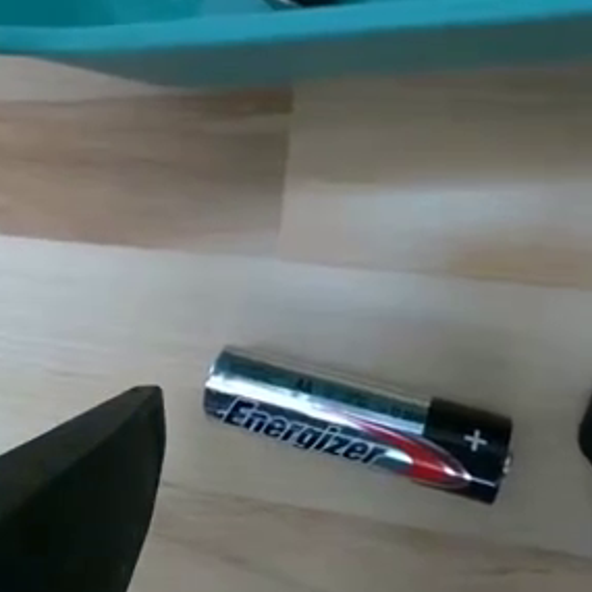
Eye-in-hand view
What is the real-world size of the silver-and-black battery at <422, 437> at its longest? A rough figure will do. 47 millimetres
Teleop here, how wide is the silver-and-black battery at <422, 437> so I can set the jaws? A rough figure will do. 12 millimetres
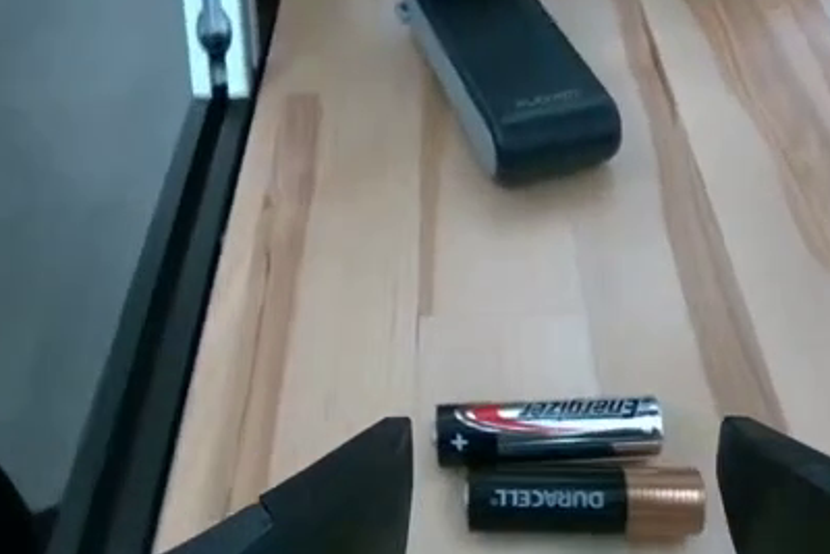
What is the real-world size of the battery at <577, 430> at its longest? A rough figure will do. 49 millimetres
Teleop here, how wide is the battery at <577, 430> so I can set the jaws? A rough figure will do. 13 millimetres
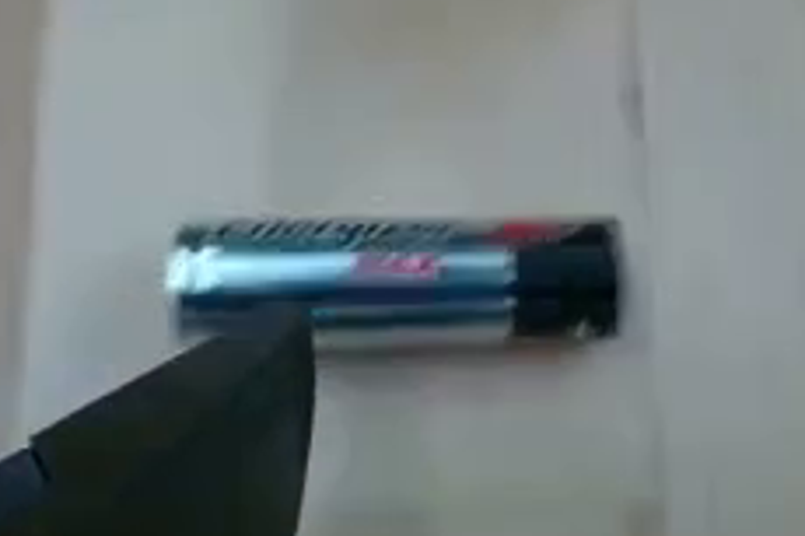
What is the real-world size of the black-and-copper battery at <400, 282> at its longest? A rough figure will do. 49 millimetres
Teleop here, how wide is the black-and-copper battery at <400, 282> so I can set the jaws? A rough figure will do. 14 millimetres
